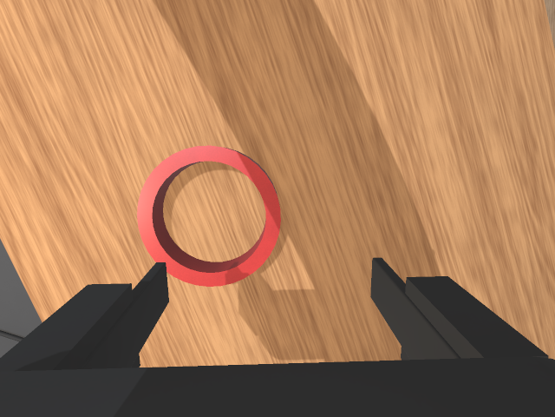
Estimate the true distance between the spot at pixel (314, 45) and the spot at pixel (290, 237). Give it in cm. Digits only.
13.7

does the camera sit more than 54 centimetres from the spot at pixel (200, 268)
Answer yes or no.
No

From the viewpoint of this shot, is the spot at pixel (290, 237) under 17 centimetres away? Answer yes or no.
No

Find the distance between the spot at pixel (170, 318) and the camera. Give it in cm. Digits only.
26.8

For the log: distance between the spot at pixel (170, 318) and the spot at pixel (200, 268)? Give it in cm. Digits only.
5.6

Let me check the distance from the spot at pixel (99, 192) to the spot at pixel (5, 138). Give it in cm. Digits only.
7.3

